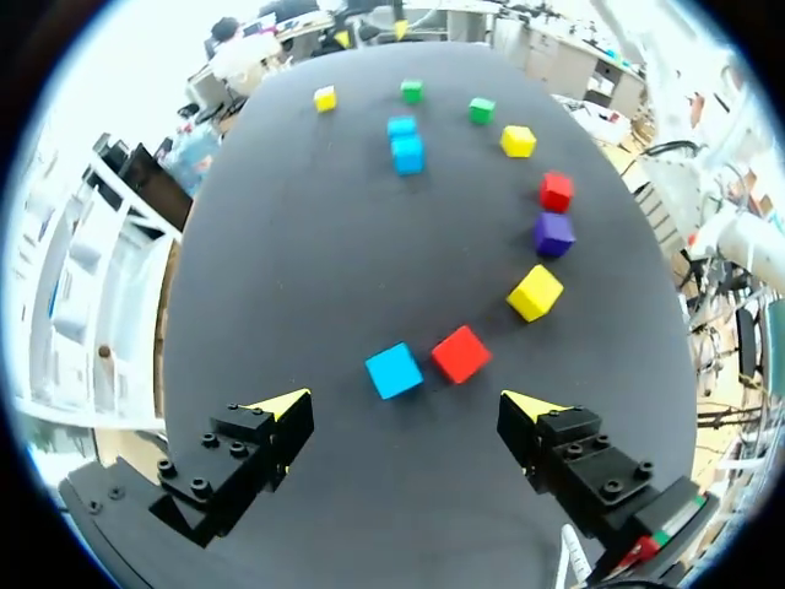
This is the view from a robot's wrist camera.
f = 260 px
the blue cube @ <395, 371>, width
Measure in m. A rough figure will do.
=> around 0.03 m
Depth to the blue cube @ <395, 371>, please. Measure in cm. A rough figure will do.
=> around 17 cm
